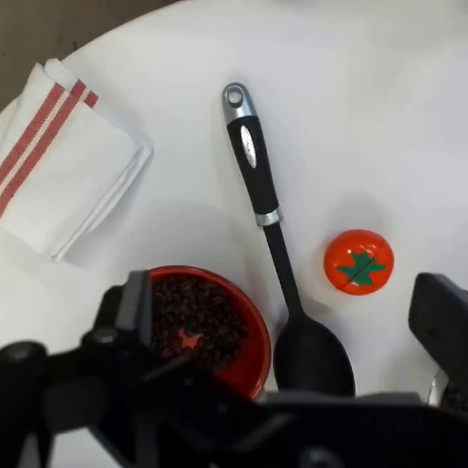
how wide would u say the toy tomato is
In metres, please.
0.058
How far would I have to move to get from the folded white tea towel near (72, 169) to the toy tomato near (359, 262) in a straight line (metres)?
0.270
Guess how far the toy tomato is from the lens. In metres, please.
0.411
